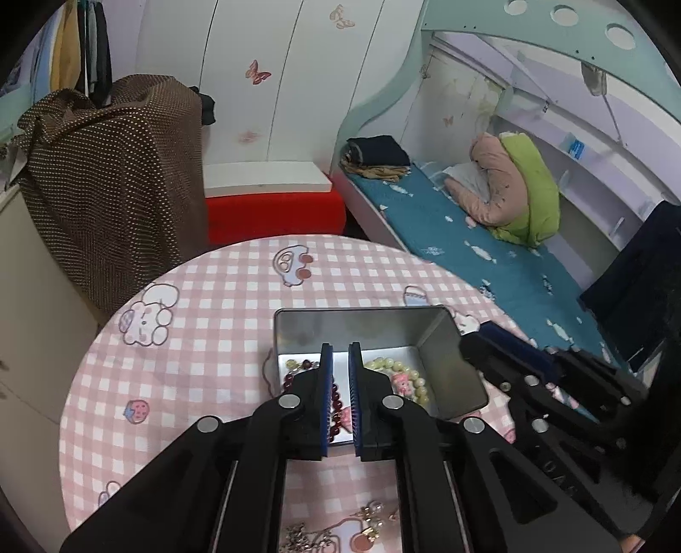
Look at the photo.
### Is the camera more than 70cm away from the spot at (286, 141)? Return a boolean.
True

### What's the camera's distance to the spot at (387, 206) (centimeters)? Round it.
111cm.

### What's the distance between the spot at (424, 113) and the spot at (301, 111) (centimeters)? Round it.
77cm.

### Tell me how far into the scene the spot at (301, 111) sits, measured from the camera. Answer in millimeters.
1147mm.

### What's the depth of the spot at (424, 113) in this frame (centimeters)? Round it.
134cm.

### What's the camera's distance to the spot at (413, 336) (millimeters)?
240mm.

